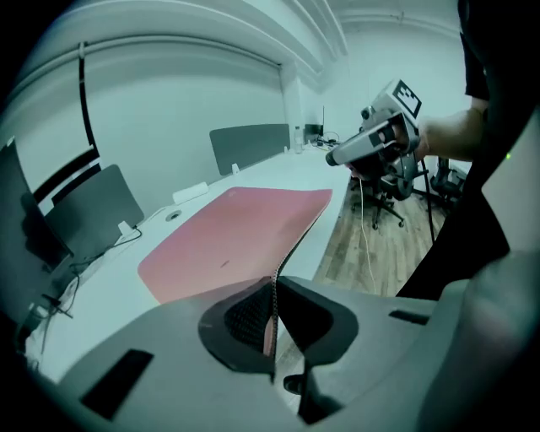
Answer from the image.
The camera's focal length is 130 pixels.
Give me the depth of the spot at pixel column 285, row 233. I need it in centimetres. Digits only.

27.1

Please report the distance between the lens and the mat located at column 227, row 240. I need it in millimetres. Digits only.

274

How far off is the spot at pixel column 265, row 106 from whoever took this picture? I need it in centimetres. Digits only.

106.5

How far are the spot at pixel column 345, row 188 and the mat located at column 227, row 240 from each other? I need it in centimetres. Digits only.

41.8

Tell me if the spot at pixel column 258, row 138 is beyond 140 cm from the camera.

no

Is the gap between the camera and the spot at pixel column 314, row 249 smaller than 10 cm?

no

